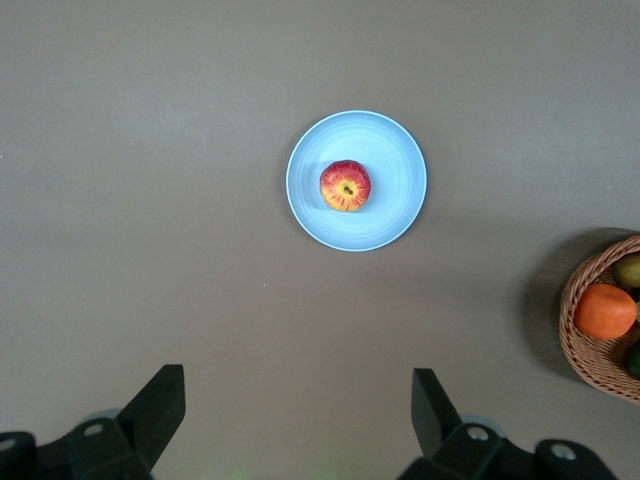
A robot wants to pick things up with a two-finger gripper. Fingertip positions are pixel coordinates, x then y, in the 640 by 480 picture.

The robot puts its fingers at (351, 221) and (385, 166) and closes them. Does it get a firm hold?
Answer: No

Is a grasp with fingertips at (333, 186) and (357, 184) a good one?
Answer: No

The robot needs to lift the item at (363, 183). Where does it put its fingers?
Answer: [[314, 188], [377, 182]]

